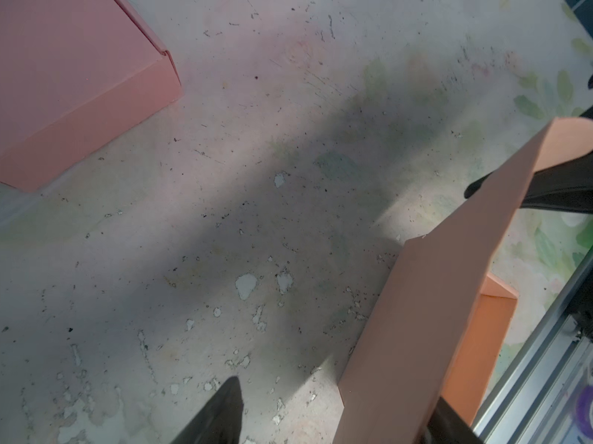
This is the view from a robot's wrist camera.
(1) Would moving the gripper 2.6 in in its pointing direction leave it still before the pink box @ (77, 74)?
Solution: yep
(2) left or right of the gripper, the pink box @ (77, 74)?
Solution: Left, that's it.
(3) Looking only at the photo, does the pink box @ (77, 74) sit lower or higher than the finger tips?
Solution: The pink box @ (77, 74) is higher in the photo.
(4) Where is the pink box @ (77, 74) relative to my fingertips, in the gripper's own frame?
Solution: Move 7.1 in to the left, 4.3 in up and 6.3 in forward.
